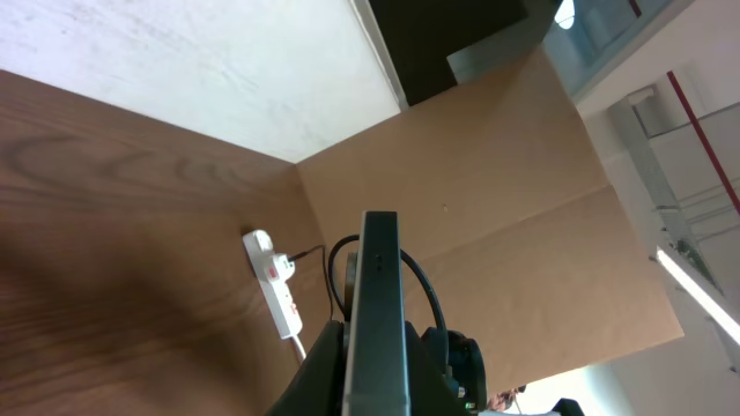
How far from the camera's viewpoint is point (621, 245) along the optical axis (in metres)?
0.910

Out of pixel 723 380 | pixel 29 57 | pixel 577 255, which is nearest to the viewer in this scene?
pixel 29 57

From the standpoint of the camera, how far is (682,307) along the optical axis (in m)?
2.695

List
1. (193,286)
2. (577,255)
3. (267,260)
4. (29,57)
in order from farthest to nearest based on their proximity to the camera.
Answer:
(577,255)
(267,260)
(193,286)
(29,57)

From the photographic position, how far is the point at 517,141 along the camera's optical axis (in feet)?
3.197

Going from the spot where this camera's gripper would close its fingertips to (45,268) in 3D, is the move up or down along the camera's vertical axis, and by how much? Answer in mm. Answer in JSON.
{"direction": "down", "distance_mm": 24}

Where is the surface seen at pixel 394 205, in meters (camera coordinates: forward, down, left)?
(1.058, -0.009, -0.060)

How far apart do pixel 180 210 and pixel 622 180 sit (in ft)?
10.411

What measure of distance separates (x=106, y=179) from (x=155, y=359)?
23.0 centimetres

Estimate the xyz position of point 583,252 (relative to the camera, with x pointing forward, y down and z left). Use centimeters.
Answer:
(93.1, 11.0, -52.3)

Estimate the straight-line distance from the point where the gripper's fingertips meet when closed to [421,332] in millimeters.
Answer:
985

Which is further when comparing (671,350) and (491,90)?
(671,350)

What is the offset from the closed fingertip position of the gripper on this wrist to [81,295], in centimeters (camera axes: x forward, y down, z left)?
(28.2, 5.5, 29.6)

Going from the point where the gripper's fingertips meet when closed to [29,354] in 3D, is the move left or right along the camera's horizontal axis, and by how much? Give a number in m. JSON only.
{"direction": "left", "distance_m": 0.292}

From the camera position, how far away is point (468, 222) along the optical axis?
3.289 feet

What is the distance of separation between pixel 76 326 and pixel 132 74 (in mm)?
315

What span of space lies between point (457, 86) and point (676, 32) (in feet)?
4.826

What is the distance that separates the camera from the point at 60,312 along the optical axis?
35.2 centimetres

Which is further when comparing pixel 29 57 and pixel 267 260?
pixel 267 260

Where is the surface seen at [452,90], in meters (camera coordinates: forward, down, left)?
(1.020, -0.320, -0.215)

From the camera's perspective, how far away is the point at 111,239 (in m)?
0.437

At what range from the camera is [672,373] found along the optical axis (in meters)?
2.698

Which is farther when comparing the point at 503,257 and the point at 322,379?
the point at 503,257

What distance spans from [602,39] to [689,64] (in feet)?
2.060

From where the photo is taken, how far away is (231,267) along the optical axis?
63.9 centimetres

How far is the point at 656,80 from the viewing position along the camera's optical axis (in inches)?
95.91

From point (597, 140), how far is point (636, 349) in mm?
2452
